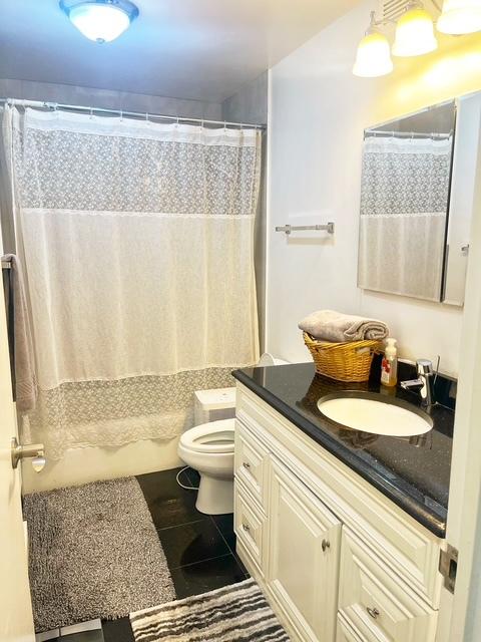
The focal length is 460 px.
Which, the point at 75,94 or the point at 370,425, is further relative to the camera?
the point at 75,94

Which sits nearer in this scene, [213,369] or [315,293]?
[315,293]

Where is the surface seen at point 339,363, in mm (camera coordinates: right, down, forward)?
(379, 164, 1780)

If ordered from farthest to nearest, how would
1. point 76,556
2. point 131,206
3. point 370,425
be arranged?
point 131,206 → point 76,556 → point 370,425

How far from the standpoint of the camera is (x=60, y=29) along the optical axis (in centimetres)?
206

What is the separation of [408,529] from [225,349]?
1.89 m

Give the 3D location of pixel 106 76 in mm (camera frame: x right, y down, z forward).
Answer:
(-778, -1418, 2693)

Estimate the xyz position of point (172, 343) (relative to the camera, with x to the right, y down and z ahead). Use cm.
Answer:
(-39, 13, 270)

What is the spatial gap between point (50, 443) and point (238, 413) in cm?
124

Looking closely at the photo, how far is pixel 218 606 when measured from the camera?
1818mm

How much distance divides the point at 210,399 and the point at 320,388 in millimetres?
1054

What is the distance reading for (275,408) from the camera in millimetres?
1598

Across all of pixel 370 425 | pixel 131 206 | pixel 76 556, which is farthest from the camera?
pixel 131 206

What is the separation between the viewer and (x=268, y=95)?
8.59 feet

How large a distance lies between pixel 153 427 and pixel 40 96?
7.00 feet

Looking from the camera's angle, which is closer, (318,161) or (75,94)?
(318,161)

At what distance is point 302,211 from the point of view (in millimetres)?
2404

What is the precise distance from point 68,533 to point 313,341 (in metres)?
1.51

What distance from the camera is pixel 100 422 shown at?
8.77 feet

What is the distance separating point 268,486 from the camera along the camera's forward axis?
66.5 inches

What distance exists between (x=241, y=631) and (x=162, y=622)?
0.30 metres

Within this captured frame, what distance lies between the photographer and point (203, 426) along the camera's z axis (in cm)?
247

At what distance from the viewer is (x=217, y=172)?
2656mm
